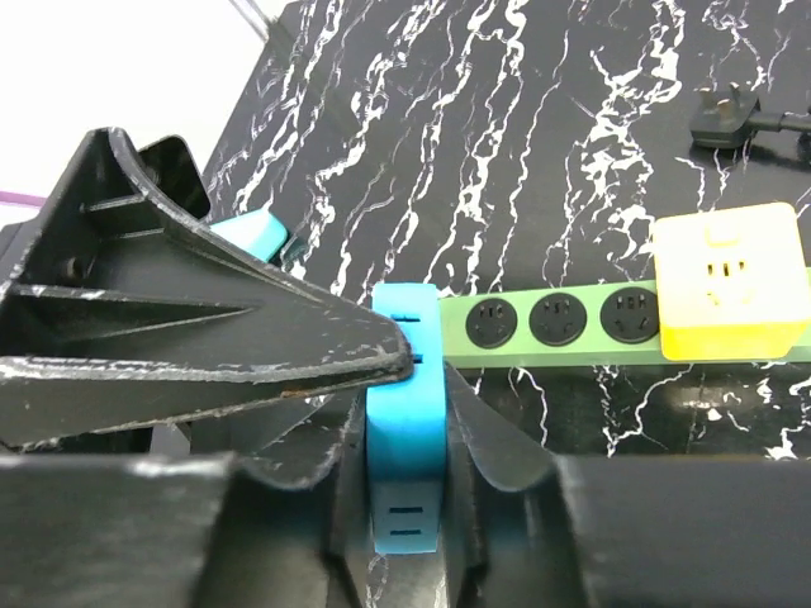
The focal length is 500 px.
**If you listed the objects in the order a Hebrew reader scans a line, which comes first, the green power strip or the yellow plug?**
the yellow plug

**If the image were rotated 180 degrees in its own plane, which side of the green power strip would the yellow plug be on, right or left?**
left

